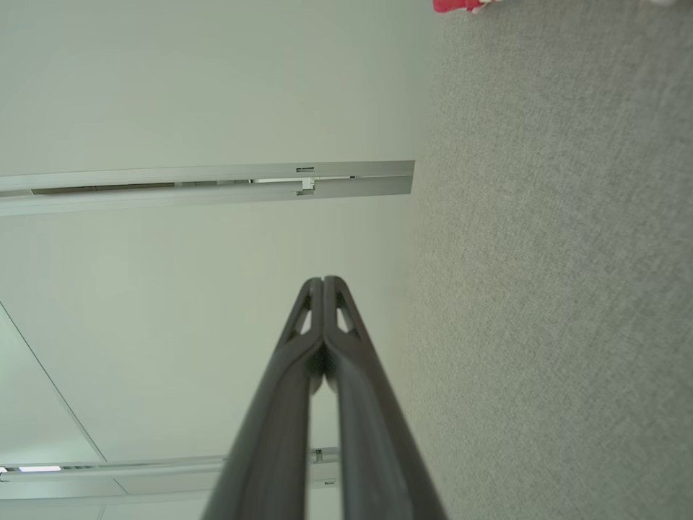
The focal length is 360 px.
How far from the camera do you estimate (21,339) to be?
0.832m

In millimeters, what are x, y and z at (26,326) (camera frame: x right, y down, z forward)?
(-810, 169, 813)

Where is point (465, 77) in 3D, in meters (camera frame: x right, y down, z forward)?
(0.087, -0.135, 0.270)

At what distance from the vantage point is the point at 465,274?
0.275 m

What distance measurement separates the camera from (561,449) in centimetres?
18.8

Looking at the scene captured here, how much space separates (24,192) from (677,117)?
91.6 cm

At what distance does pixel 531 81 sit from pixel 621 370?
0.484ft

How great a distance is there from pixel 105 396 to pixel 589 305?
48.07 inches

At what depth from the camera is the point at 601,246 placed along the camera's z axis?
159mm

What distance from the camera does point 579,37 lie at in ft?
0.536

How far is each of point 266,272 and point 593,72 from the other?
0.739 m

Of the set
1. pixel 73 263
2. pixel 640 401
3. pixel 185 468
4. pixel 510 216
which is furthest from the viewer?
pixel 185 468

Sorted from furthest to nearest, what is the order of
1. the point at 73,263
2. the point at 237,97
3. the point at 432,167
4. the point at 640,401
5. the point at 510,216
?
the point at 73,263
the point at 237,97
the point at 432,167
the point at 510,216
the point at 640,401

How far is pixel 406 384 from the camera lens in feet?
1.479

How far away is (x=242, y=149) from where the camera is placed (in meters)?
0.664

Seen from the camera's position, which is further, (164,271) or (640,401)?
(164,271)

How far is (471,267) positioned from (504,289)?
1.61 inches

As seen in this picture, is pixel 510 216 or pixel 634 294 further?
pixel 510 216

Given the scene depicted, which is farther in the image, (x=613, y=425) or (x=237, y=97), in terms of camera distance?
(x=237, y=97)

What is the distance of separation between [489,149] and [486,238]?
5.8cm

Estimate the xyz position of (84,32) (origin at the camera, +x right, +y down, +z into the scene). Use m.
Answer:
(-0.427, -0.372, 0.525)

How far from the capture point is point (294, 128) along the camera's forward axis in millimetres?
656

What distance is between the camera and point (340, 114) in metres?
0.653
